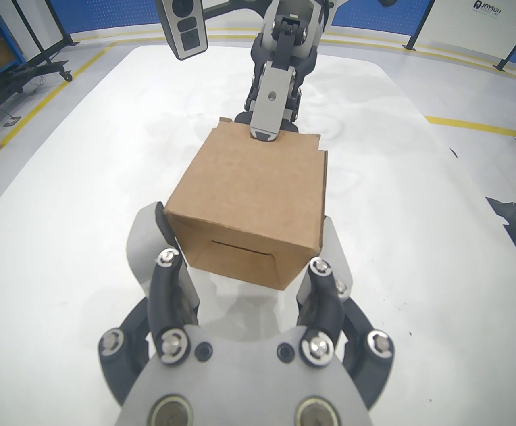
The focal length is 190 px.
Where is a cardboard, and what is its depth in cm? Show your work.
Location: (244, 212)
Edges: (174, 190), (323, 216)
Span in the image = sqrt((323 - 174)^2 + (216 - 190)^2) = 151 px
True span ≈ 8.1 cm
Distance from the camera = focal length * true span / span in the image = 190 * 8.1 / 151 = 10.2 cm
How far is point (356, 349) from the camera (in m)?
0.071
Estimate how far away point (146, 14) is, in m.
2.108
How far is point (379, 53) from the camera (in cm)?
205.7
